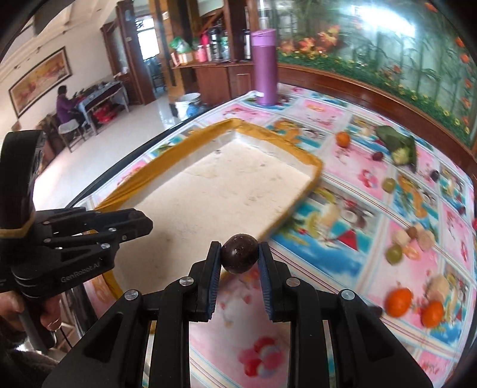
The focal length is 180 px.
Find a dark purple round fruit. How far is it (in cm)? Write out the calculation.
Location: (239, 253)
Edges: (239, 233), (239, 273)
Size in pixels = 273 - 233 = 40 px
Actual size ≈ 2.6 cm
Depth = focal length · actual size / size in pixels = 180 · 2.6 / 40 = 11.7 cm
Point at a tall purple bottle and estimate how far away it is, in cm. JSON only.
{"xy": [269, 62], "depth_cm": 35.9}
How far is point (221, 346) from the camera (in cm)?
13.3
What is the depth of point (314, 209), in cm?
22.4
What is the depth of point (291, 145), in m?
0.256
